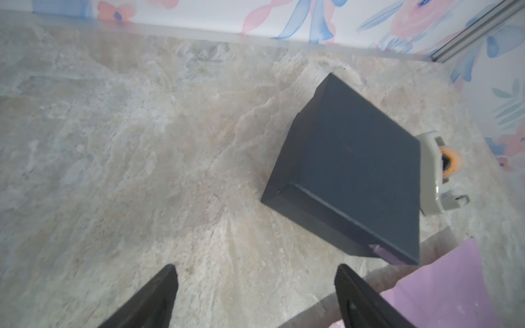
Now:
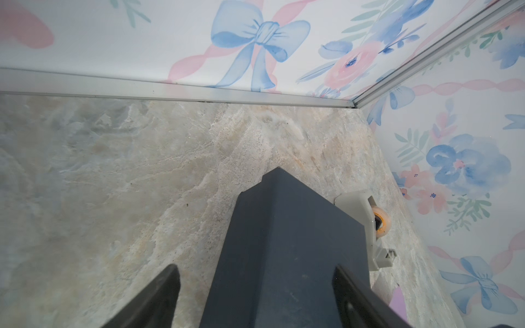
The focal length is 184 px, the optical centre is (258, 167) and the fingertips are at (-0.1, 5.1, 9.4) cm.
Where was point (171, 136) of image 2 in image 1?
[245, 68]
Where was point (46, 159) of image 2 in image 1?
[176, 72]
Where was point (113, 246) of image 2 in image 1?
[211, 128]
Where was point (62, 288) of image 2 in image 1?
[187, 142]
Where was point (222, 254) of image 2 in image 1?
[280, 154]
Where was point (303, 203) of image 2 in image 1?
[352, 103]
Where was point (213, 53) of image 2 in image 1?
[277, 3]
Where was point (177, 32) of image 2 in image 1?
out of view
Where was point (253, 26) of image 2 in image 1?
out of view
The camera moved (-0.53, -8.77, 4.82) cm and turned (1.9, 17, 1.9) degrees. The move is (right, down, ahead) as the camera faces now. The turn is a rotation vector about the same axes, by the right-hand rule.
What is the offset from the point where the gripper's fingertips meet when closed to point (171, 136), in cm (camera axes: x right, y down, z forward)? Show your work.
Match in image 1: (245, 68)
Lens distortion: small, but non-square pixels can throw off triangulation
Depth by eye ≈ 19.3 cm
Right of the camera ≈ -9.1 cm
Down from the camera ≈ -3.0 cm
From the fingertips = (right, down, depth) − fingertips = (-9.1, -3.0, 19.3) − (-0.1, 5.1, 9.4) = (-9.0, -8.1, 9.9) cm
Is that point where the fingertips would close? no
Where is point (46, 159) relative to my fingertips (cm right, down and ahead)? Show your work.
Match in image 1: (176, 72)
Lens distortion: small, but non-square pixels can throw off triangulation
Depth by eye ≈ 13.3 cm
Right of the camera = (x − centre x) × depth ÷ focal length = (46 − 258) × 13.3 ÷ 184 = -15.3 cm
Down from the camera = (y − centre y) × depth ÷ focal length = (159 − 167) × 13.3 ÷ 184 = -0.6 cm
From the fingertips = (right, down, depth) − fingertips = (-15.3, -0.6, 13.3) − (-0.1, 5.1, 9.4) = (-15.2, -5.7, 3.9) cm
Is that point where the fingertips would close? no
